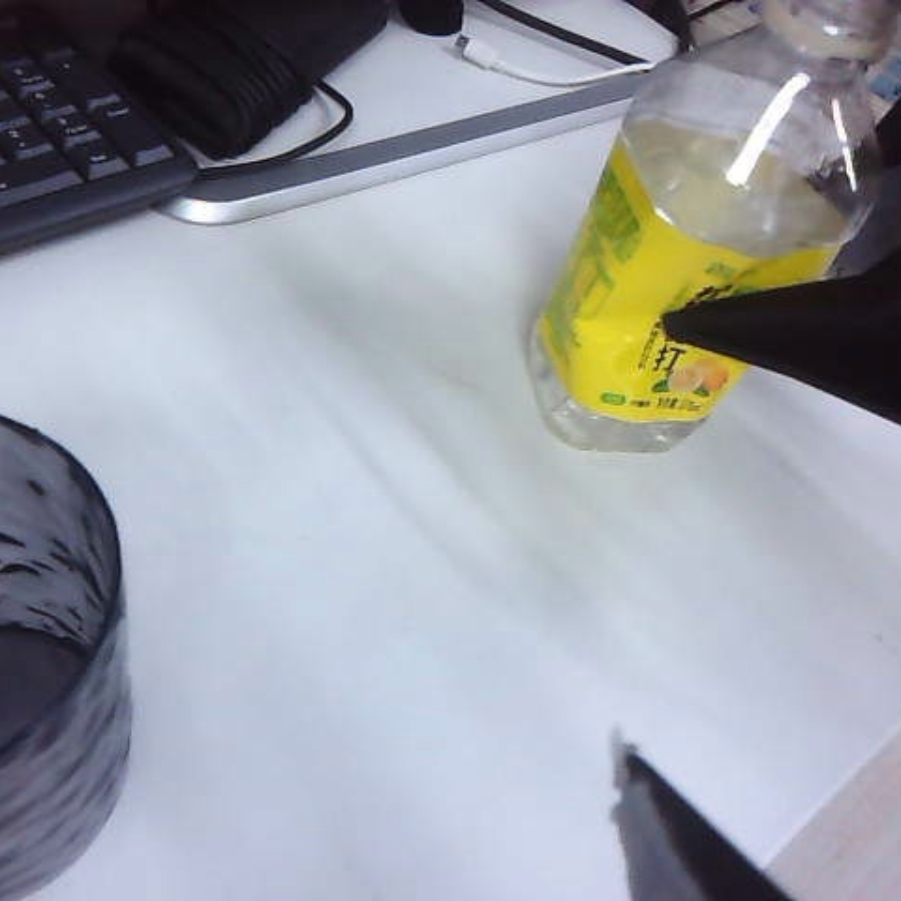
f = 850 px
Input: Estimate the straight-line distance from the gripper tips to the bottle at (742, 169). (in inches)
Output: 7.9 inches.
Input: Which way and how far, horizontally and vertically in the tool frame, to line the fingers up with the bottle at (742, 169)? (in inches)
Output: 4.1 inches to the right and 1.4 inches up.
